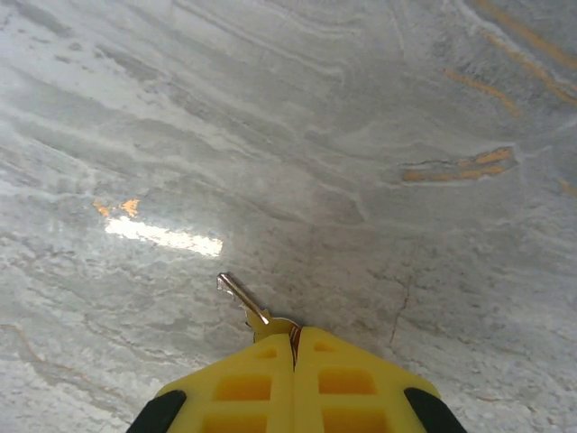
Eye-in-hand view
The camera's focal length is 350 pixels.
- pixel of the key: (244, 299)
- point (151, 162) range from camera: 82 millimeters
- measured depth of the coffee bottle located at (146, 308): no coffee bottle in this image
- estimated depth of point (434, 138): 75 millimeters
